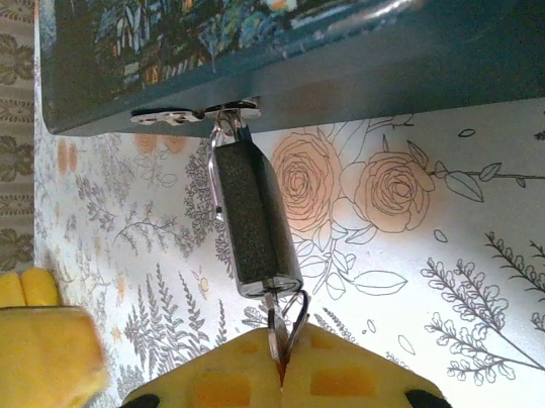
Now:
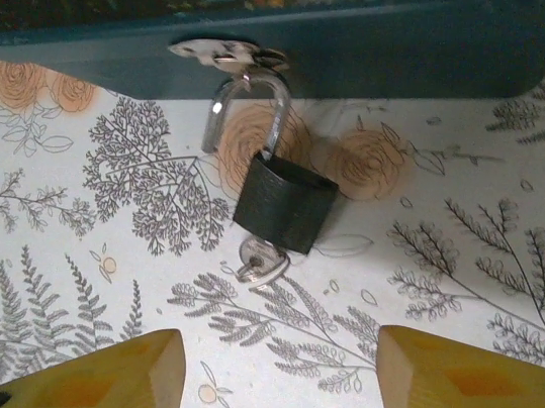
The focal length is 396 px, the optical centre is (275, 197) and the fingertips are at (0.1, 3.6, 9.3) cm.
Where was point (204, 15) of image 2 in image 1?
[127, 96]
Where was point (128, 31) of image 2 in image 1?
[103, 113]
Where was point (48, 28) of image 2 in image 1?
[73, 117]
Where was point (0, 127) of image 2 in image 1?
[139, 168]
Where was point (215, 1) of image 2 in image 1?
[129, 83]
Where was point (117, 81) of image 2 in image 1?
[173, 132]
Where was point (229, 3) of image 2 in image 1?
[135, 84]
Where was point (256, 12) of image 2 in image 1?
[147, 91]
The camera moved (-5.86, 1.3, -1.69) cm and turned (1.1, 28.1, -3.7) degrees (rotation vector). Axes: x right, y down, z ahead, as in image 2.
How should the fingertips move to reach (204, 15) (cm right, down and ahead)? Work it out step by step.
In image 1: (127, 96)
Lens distortion: small
Corrected for the turn = (127, 96) rotated by (-1.1, -28.1, 3.7) degrees = (-160, 44)
Disparity in x = -160 - 204 = -364 px
Pixels from centre = -160 - 275 = -435 px
Depth = (focal length * move right - pixels from centre * move ahead) / disparity = (396 * (-5.86) - (-435) * (-1.69)) / (-364) = (-2320.56 - 735.15) / (-364) = -3055.71 / (-364) = 8.4 cm
Right of the camera = (x - centre x) * depth / focal length = (204 - 275) * 8.4 / 396 = -1.5 cm
Down from the camera = (y - centre y) * depth / focal length = (15 - 197) * 8.4 / 396 = -3.9 cm
From the fingertips = (right, down, depth) - fingertips = (-1.5, -3.9, 8.4) - (0.1, 3.6, 9.3) = (-1.6, -7.5, -0.9) cm
Would the fingertips close on that exact spot? no
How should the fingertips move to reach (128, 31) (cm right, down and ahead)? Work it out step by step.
In image 1: (103, 113)
Lens distortion: small
Corrected for the turn = (103, 113) rotated by (-1.1, -28.1, 3.7) degrees = (-211, 60)
Disparity in x = -211 - 128 = -339 px
Pixels from centre = -211 - 275 = -486 px
Depth = (focal length * move right - pixels from centre * move ahead) / disparity = (396 * (-5.86) - (-486) * (-1.69)) / (-339) = (-2320.56 - 821.34) / (-339) = -3141.9 / (-339) = 9.3 cm
Right of the camera = (x - centre x) * depth / focal length = (128 - 275) * 9.3 / 396 = -3.5 cm
Down from the camera = (y - centre y) * depth / focal length = (31 - 197) * 9.3 / 396 = -3.9 cm
From the fingertips = (right, down, depth) - fingertips = (-3.5, -3.9, 9.3) - (0.1, 3.6, 9.3) = (-3.6, -7.5, 0.0) cm
Would the fingertips close on that exact spot? no
